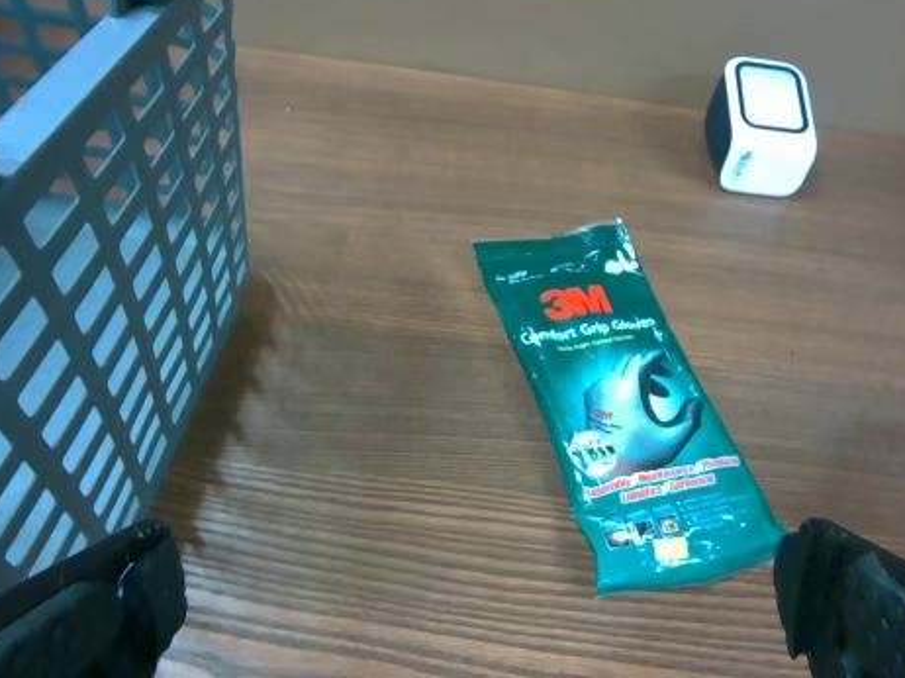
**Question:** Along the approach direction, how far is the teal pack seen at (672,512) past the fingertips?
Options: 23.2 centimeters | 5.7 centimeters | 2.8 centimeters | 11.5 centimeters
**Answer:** 23.2 centimeters

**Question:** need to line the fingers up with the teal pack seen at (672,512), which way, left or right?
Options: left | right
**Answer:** right

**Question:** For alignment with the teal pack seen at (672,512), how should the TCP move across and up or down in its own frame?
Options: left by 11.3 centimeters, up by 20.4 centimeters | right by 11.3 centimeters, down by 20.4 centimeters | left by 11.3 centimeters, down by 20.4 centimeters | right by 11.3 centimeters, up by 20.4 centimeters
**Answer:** right by 11.3 centimeters, down by 20.4 centimeters

